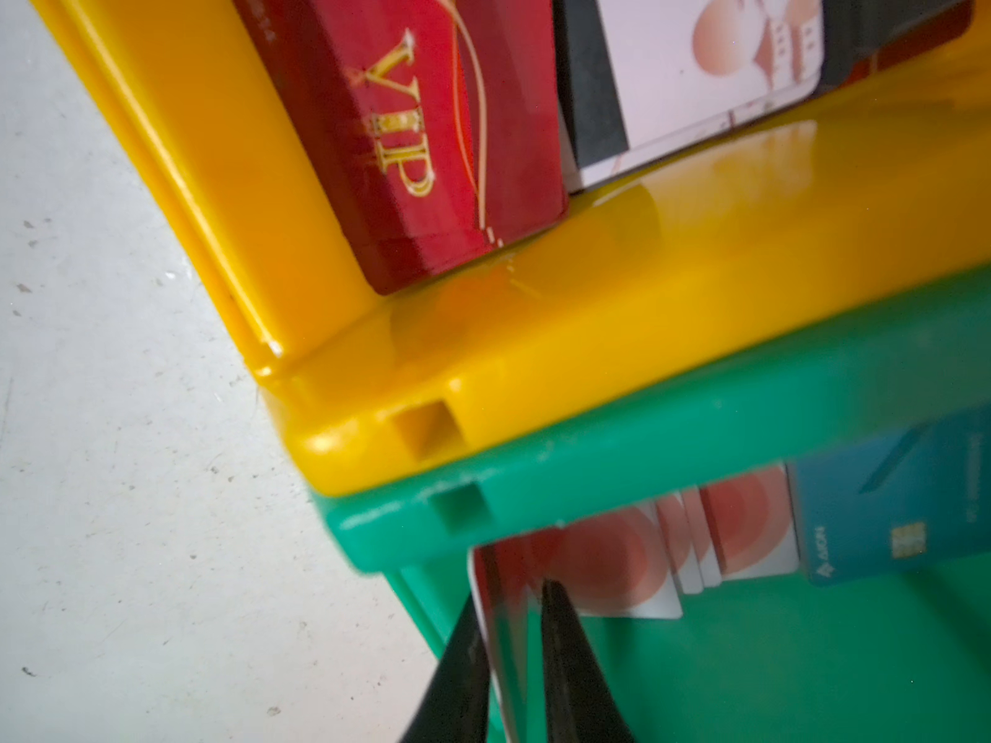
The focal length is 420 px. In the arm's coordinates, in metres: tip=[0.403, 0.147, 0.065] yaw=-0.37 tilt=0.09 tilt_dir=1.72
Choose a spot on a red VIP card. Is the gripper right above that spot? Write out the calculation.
Red VIP card: pixel (419, 86)
Spot straight below the gripper: (514, 608)
Gap right in the picture ≈ -0.022 m
Gap up in the picture ≈ 0.102 m
Picture right, in the arm's axes = (cos(yaw), sin(yaw)) = (cos(-0.37), sin(-0.37)) = (0.932, -0.362)
Picture up, in the arm's axes = (-sin(yaw), cos(yaw)) = (0.362, 0.932)
Move = gap right × picture right + gap up × picture up = -0.022 × (0.932, -0.362) + 0.102 × (0.362, 0.932) = (0.016, 0.103) m
New position = tip + move = (0.403, 0.147) + (0.016, 0.103) = (0.419, 0.250) m
Length of the move = √(0.016² + 0.103²) = 0.104 m
Lined up (within 0.02 m)? 0.104 ≥ 0.02, so no
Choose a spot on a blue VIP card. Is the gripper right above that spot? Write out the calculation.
Blue VIP card: pixel (910, 499)
Spot straight below the gripper: (514, 608)
Gap right in the picture ≈ 0.104 m
Gap up in the picture ≈ 0.012 m
Picture right, in the arm's axes = (cos(yaw), sin(yaw)) = (cos(-0.37), sin(-0.37)) = (0.932, -0.362)
Picture up, in the arm's axes = (-sin(yaw), cos(yaw)) = (0.362, 0.932)
Move = gap right × picture right + gap up × picture up = 0.104 × (0.932, -0.362) + 0.012 × (0.362, 0.932) = (0.101, -0.026) m
New position = tip + move = (0.403, 0.147) + (0.101, -0.026) = (0.504, 0.121) m
Length of the move = √(0.101² + (-0.026)²) = 0.104 m
Lined up (within 0.02 m)? 0.104 ≥ 0.02, so no
